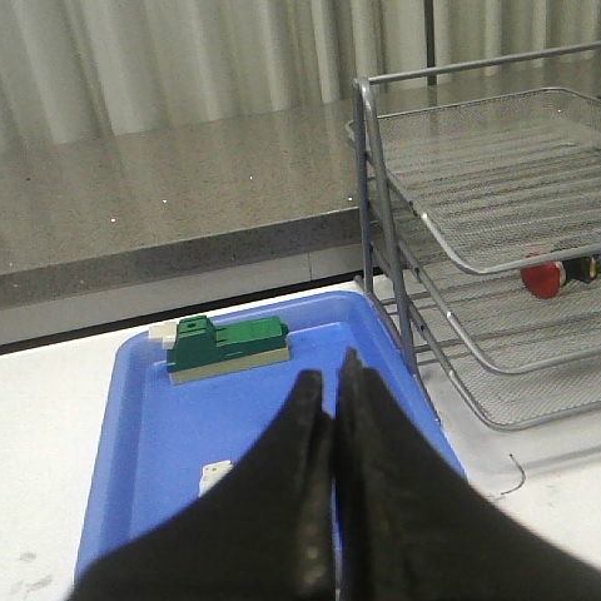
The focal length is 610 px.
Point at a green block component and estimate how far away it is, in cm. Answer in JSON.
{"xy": [204, 343], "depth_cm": 59.1}
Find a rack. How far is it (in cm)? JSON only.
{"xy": [498, 187], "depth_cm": 54.9}
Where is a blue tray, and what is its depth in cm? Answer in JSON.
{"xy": [165, 428], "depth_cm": 54.3}
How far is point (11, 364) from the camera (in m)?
0.669
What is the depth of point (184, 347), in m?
0.589
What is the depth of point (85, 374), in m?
0.637
